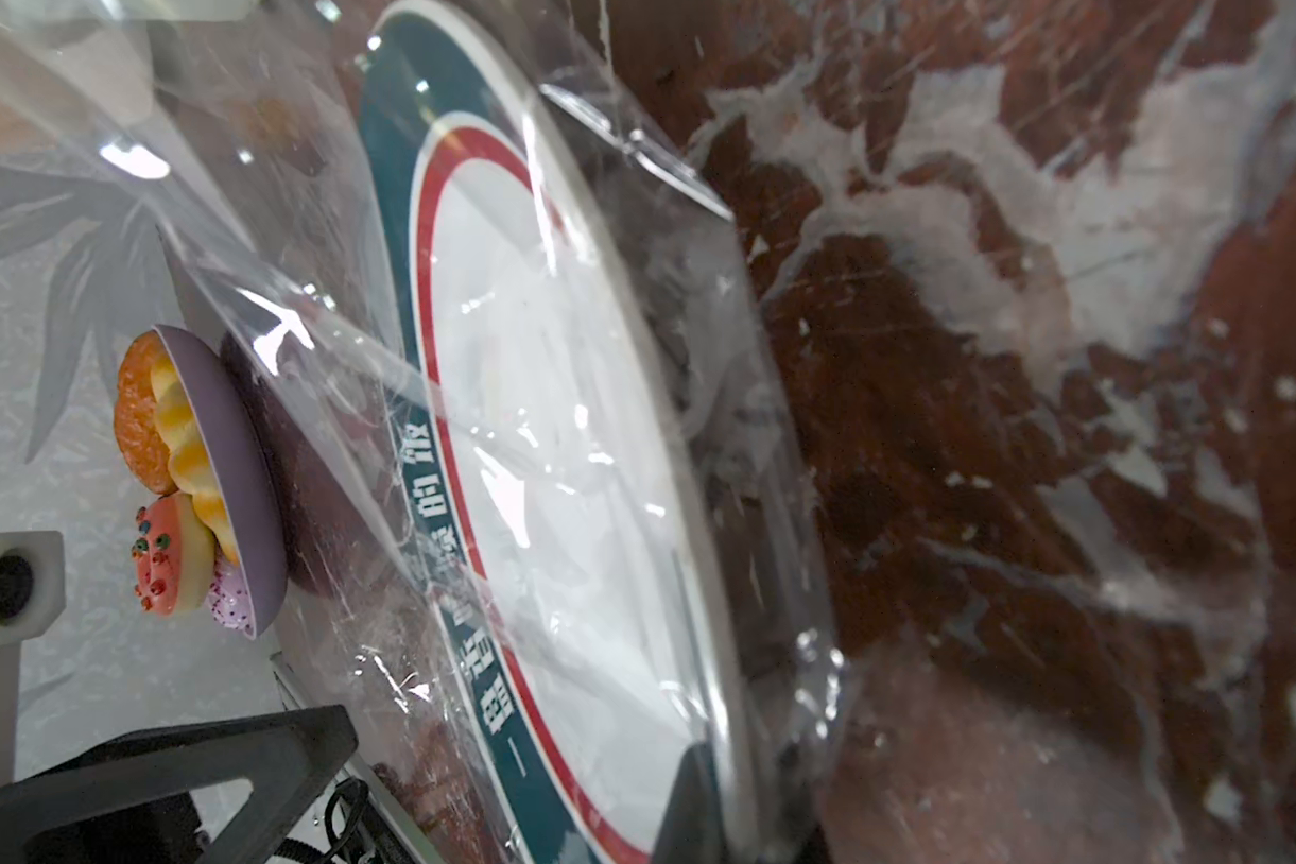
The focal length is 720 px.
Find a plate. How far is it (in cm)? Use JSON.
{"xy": [209, 391], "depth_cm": 41.1}
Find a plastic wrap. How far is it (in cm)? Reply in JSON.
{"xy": [456, 248], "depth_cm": 15.7}
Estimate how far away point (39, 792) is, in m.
0.192
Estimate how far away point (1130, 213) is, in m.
0.074
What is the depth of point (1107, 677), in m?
0.088
